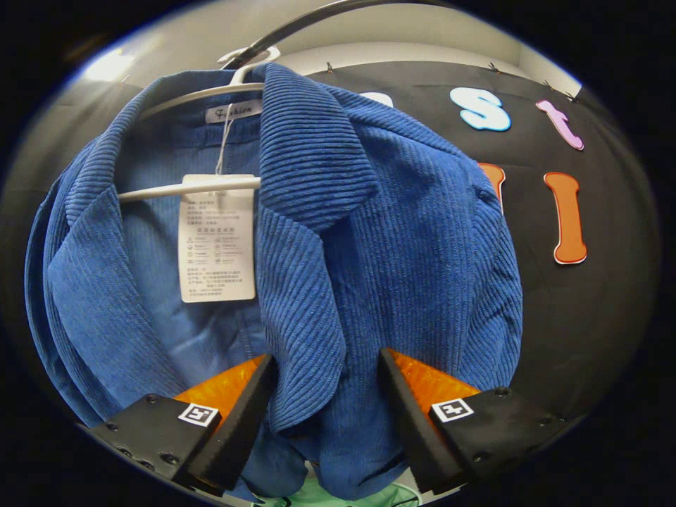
I want to know how far the surface at (242, 213) is from the surface at (376, 97).

roughly 87.4 cm

I want to know how far the surface at (444, 117) is from the surface at (274, 129).

roughly 76.1 cm

I want to know how far the surface at (303, 175) is from the surface at (184, 257).

roughly 8.6 cm

How much extra distance from the camera does the surface at (376, 97) have compared with the surface at (214, 100)?

roughly 54.6 cm

What distance is the surface at (184, 257) from the camera at?

roughly 10.9 cm

Work out how far the surface at (303, 175) is from the camera's viewpoint.

roughly 9.4 cm

Is it the case that the surface at (444, 117) lies farther from the camera than the surface at (242, 213)?

yes

Camera distance of the surface at (274, 129)?

roughly 9.0 cm

